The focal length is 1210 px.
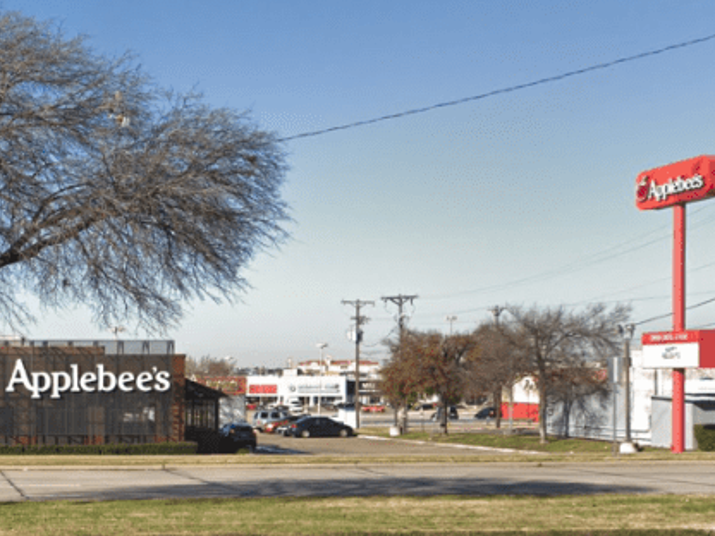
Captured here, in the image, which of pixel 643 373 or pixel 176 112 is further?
pixel 643 373

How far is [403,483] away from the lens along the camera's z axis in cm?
2827

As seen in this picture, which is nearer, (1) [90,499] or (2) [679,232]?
(1) [90,499]

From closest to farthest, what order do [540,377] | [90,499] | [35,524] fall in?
[35,524], [90,499], [540,377]

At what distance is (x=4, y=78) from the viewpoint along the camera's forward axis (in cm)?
1812

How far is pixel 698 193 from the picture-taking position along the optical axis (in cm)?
5008

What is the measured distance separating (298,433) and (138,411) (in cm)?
2303

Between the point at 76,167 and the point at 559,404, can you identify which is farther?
the point at 559,404

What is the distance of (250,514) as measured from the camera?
1904 cm

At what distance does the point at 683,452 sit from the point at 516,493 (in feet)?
77.2

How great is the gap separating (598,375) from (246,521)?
48.3 metres

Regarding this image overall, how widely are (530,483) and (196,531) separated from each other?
43.8ft

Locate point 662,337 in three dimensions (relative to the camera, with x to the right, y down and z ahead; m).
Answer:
(12.43, 2.81, 50.75)

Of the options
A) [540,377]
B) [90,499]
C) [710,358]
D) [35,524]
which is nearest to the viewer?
[35,524]

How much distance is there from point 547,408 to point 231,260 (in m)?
50.4

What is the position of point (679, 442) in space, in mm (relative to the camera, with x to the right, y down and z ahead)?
(12837, 6942, 49879)

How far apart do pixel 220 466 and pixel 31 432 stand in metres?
16.6

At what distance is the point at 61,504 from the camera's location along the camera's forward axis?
20.8m

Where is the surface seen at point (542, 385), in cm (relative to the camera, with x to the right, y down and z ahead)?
(926, 590, 6226)

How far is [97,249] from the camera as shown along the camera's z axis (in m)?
19.1

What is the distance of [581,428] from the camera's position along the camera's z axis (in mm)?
66646

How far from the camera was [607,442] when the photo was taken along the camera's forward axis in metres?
61.5

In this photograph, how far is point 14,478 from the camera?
31.9m
